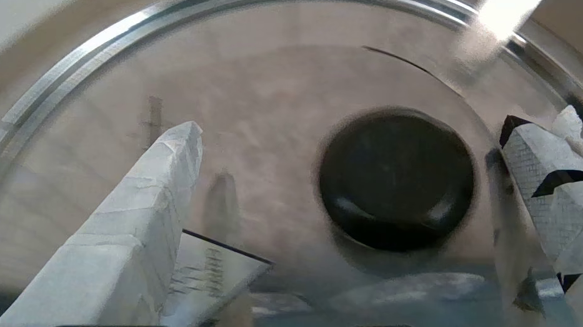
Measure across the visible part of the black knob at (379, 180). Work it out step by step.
Actual span ≈ 4.4 cm
Edges: (318, 180), (474, 180)
Span in the image = 474 - 318 = 156 px
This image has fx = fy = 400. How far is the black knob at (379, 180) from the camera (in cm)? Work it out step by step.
Depth = focal length × actual span / span in the image = 400 × 4.4 / 156 = 11.3 cm
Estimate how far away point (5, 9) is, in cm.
19.1
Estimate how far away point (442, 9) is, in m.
0.17
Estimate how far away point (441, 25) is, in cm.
16.9
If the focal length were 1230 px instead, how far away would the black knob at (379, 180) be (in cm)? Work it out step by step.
Depth = focal length × actual span / span in the image = 1230 × 4.4 / 156 = 34.7 cm
